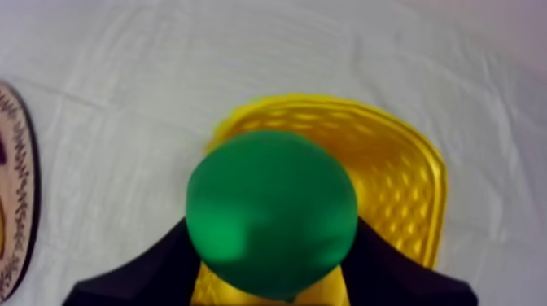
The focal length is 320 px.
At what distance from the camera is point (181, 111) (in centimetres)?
30.1

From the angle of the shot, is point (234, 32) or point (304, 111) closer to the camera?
point (304, 111)

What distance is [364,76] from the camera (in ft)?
1.076

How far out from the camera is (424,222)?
22.3 centimetres

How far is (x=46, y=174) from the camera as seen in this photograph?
0.274 meters

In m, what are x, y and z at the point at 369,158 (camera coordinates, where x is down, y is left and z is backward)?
(0.003, -0.076, -0.273)

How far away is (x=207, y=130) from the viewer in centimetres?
30.0

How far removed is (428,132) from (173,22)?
30.8 centimetres

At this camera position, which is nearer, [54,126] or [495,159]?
[54,126]

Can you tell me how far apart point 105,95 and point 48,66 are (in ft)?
0.335

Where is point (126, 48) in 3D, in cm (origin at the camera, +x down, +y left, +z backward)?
(-11.8, 17.3, -30.6)

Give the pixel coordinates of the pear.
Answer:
[271,216]

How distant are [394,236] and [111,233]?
0.874 ft

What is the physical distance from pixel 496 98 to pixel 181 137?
384mm

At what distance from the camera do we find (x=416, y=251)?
22.2 cm

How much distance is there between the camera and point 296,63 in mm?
322

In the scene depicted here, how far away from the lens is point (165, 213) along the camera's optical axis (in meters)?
0.283

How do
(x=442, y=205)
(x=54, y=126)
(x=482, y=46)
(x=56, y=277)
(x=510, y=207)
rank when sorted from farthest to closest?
(x=482, y=46) → (x=510, y=207) → (x=54, y=126) → (x=56, y=277) → (x=442, y=205)
